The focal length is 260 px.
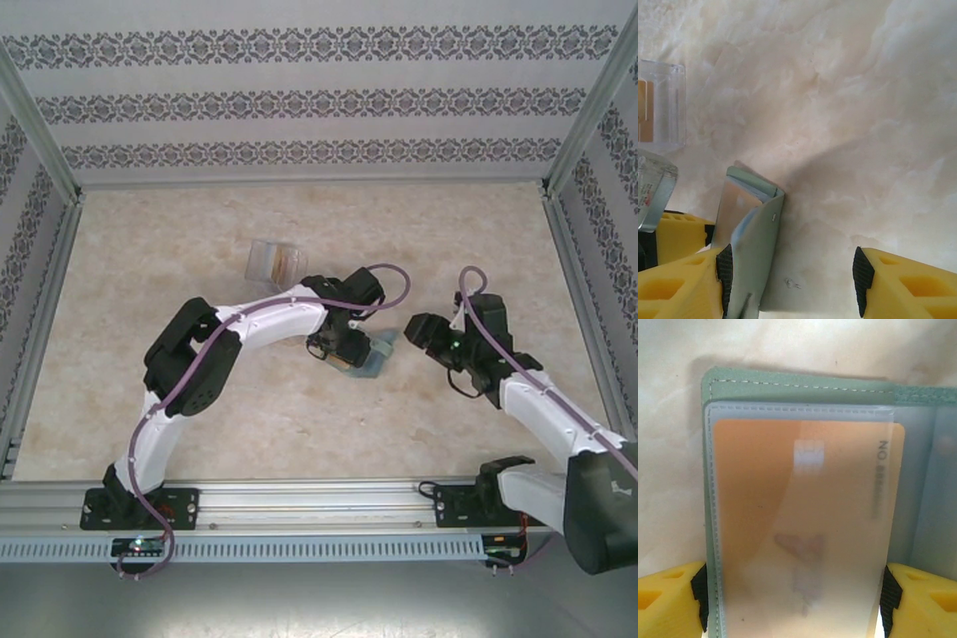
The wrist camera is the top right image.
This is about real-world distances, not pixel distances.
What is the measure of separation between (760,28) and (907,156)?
177mm

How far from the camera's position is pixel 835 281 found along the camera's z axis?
0.565ft

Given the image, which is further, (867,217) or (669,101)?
(669,101)

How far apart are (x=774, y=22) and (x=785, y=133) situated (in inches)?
3.98

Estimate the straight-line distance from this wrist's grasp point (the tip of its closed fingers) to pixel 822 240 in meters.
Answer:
0.09

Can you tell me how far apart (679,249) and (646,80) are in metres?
0.25

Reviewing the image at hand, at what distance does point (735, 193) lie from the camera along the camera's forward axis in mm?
224

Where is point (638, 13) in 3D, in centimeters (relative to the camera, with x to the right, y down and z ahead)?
(-27.9, -25.7, 45.1)

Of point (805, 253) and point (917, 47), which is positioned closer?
point (917, 47)

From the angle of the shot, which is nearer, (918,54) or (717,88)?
(918,54)

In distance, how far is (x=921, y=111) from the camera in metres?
0.15

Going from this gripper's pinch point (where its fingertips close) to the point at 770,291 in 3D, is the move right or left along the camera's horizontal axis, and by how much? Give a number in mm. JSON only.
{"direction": "left", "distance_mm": 21}

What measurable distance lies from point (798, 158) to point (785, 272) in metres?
0.09

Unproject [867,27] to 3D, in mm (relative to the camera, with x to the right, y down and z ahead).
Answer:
(45, -86, 172)

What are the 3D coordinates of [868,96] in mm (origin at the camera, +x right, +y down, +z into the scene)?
(45, -40, 168)

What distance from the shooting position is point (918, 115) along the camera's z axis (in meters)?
0.15

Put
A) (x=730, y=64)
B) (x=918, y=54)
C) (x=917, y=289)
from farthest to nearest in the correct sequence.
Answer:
(x=730, y=64)
(x=918, y=54)
(x=917, y=289)

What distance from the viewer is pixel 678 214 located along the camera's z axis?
233mm

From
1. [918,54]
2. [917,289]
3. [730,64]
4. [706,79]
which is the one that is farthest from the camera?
[706,79]

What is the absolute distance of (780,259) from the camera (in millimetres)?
204

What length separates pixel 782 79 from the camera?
0.22m

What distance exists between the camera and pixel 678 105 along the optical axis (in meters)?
0.33

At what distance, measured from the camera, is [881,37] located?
0.542ft

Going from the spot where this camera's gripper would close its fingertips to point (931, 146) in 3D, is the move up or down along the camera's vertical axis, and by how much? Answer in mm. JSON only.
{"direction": "up", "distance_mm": 43}

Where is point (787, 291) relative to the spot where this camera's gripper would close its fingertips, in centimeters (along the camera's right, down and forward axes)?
(-0.6, 6.4, 10.4)

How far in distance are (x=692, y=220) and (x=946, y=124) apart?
0.21 meters

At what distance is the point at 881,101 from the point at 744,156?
0.13 meters
